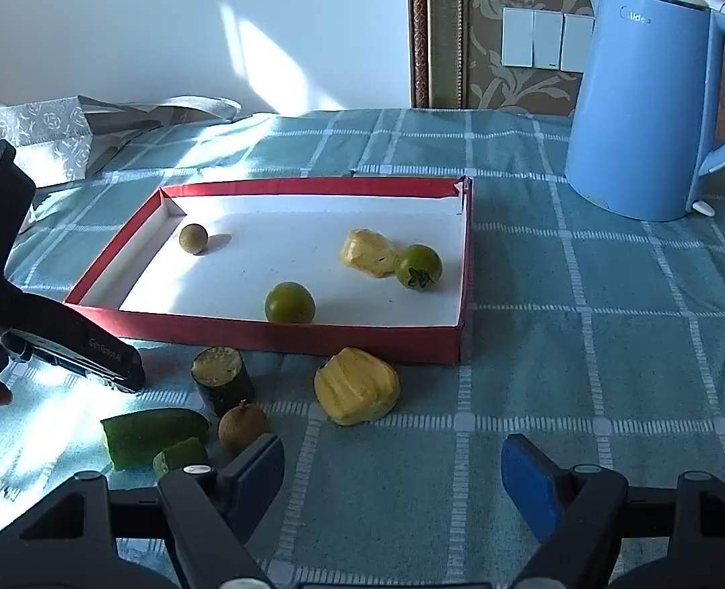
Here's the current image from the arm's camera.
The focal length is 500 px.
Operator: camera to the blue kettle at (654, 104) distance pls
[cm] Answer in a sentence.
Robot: The z-distance from the camera to the blue kettle at (654, 104) is 37.9cm.
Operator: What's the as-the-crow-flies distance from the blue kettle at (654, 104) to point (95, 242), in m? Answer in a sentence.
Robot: Point (95, 242) lies at a distance from the blue kettle at (654, 104) of about 0.572m.
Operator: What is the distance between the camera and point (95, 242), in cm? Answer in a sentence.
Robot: The estimated depth of point (95, 242) from the camera is 48.9cm.
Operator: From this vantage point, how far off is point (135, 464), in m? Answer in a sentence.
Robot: The distance between the lens and point (135, 464) is 0.274m.
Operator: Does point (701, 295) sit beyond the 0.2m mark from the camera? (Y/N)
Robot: Y
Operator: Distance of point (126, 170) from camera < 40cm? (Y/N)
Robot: N
